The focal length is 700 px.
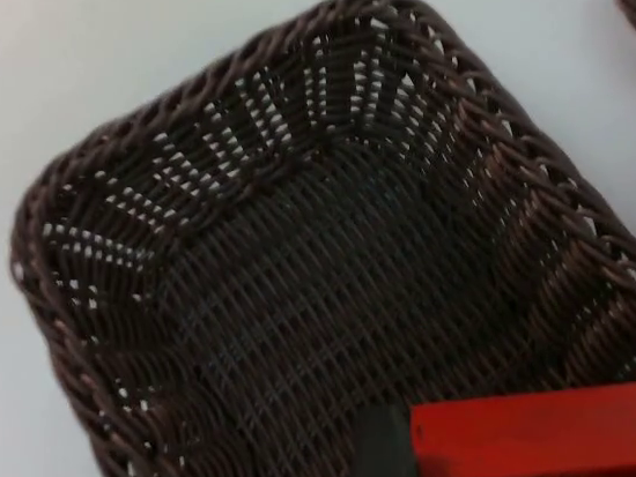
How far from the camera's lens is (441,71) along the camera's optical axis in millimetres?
281

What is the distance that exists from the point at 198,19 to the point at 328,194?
0.132 m

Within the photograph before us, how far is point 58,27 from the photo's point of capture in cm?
38.3

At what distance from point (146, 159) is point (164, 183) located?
14 mm

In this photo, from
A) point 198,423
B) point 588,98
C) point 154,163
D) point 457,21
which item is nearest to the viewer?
point 198,423

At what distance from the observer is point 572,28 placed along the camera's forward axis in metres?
0.349

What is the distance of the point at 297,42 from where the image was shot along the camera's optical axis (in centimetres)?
28.7

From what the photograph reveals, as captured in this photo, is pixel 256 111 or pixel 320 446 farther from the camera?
pixel 256 111

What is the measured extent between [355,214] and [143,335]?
104 millimetres

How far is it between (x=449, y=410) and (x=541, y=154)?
0.505ft

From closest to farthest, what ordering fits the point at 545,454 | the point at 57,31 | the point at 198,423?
the point at 545,454, the point at 198,423, the point at 57,31

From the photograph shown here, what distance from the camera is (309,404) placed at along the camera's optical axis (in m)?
0.282

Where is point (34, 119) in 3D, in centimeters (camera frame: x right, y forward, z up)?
(-14.6, 36.3, 6.1)

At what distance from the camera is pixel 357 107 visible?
316 millimetres

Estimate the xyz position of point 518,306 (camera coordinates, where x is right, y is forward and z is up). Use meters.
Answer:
(0.081, 0.287, -0.028)

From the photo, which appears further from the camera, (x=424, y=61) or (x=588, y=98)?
(x=588, y=98)

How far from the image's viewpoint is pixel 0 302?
1.070 ft

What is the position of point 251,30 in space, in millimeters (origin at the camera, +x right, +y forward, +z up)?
(-34, 369, 107)

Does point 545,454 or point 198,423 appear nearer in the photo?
point 545,454

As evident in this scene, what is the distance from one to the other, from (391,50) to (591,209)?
104 mm

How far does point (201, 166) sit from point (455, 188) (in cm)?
10.7

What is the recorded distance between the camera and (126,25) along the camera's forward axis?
1.241 ft

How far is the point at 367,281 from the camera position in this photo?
0.982ft
